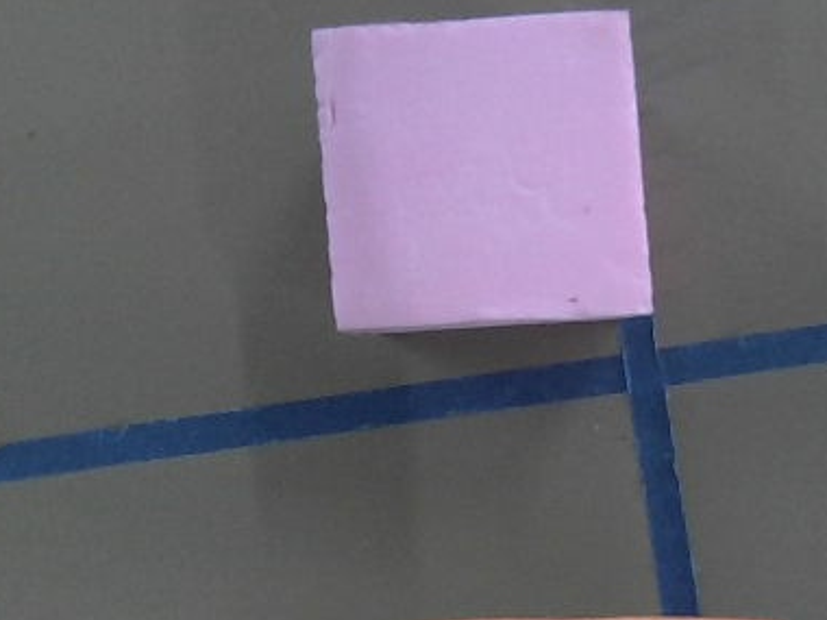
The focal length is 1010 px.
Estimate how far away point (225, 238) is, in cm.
25.7
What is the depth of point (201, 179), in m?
0.26
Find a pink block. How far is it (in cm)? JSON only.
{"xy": [477, 135], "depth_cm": 19.9}
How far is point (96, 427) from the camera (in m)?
0.26
